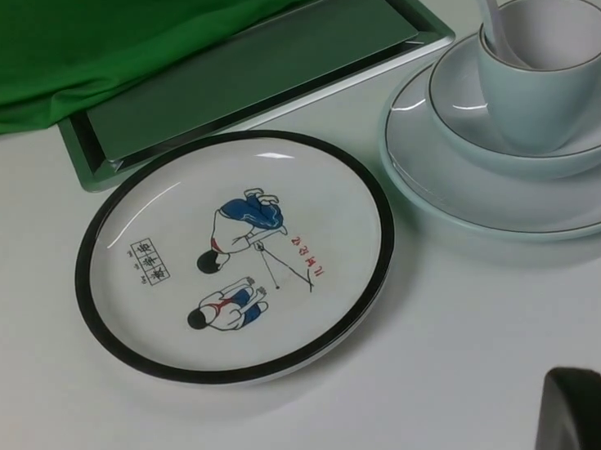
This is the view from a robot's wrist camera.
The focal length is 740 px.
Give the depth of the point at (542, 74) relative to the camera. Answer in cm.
Close to 39.5 cm.

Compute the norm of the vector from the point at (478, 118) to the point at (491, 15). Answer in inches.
The distance is about 2.9 in.

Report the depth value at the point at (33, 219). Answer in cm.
Depth: 50.5 cm.

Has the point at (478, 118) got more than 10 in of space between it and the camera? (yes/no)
yes

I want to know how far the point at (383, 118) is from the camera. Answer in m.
Close to 0.490 m.

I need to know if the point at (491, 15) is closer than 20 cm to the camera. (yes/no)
no

